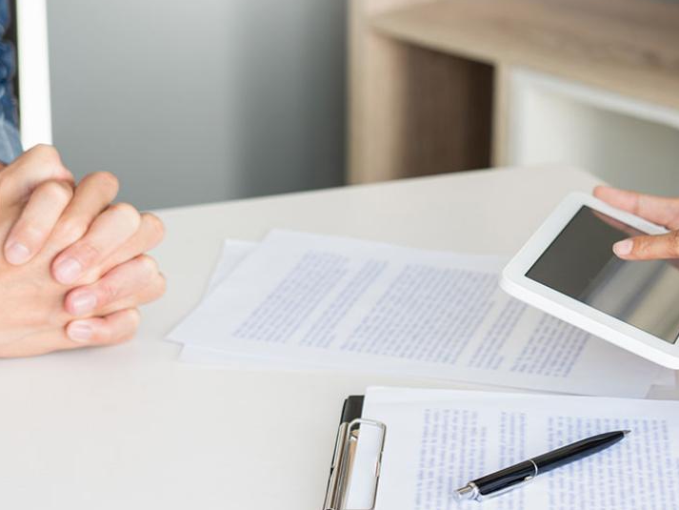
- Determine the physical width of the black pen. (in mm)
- Approximately 9 millimeters
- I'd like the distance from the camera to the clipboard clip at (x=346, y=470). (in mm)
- Approximately 1071 millimeters
